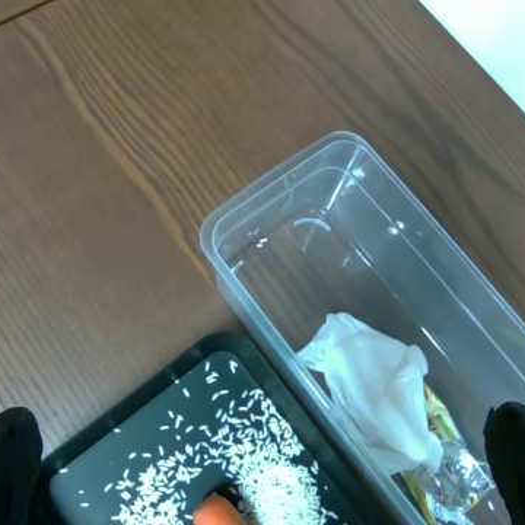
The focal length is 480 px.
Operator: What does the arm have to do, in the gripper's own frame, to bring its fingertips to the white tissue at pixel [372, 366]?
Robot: right: 8.2 cm, down: 15.5 cm and forward: 21.5 cm
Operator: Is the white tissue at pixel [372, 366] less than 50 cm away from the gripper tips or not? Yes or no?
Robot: yes
